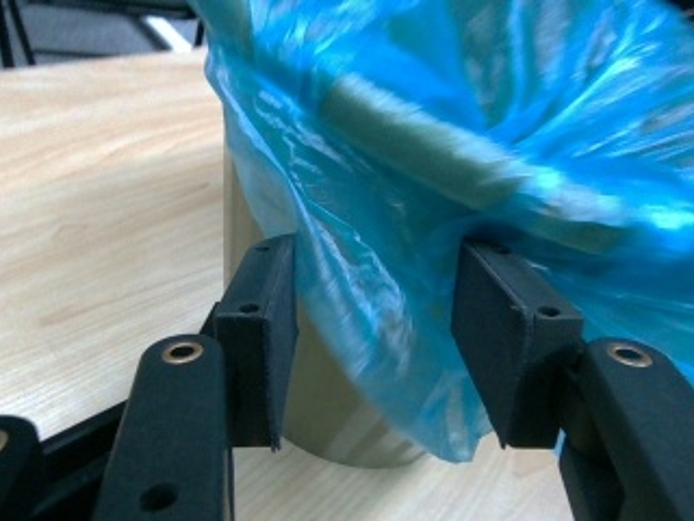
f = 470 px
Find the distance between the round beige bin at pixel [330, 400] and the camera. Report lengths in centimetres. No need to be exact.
The round beige bin at pixel [330, 400] sits about 20cm away.
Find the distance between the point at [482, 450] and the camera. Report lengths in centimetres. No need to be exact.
The point at [482, 450] sits about 27cm away.
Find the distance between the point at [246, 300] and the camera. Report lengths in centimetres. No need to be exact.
The point at [246, 300] sits about 8cm away.
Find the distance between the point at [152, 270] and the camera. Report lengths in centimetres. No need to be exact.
The point at [152, 270] sits about 29cm away.
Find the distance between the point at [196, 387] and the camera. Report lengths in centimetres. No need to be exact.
The point at [196, 387] sits about 6cm away.
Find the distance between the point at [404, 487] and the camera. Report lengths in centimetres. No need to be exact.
The point at [404, 487] sits about 24cm away.
